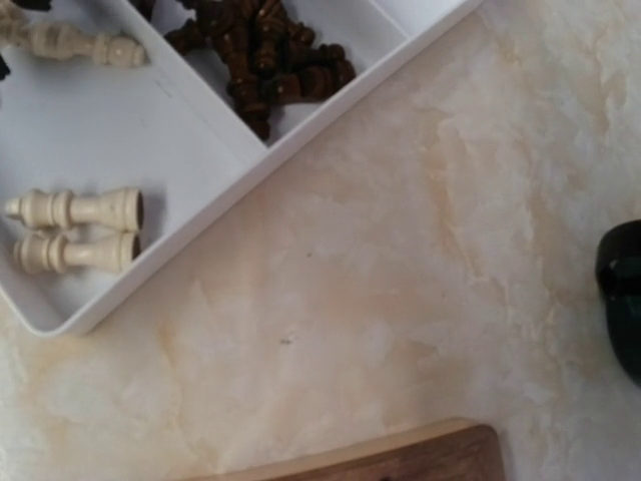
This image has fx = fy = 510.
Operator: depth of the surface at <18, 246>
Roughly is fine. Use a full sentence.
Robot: The distance from the camera to the surface at <18, 246> is 18cm.
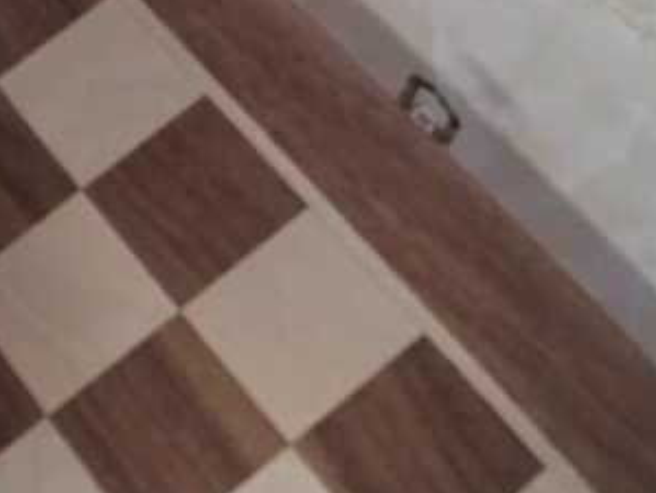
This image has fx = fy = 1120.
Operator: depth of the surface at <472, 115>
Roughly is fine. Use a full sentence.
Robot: The distance from the camera to the surface at <472, 115> is 23cm.
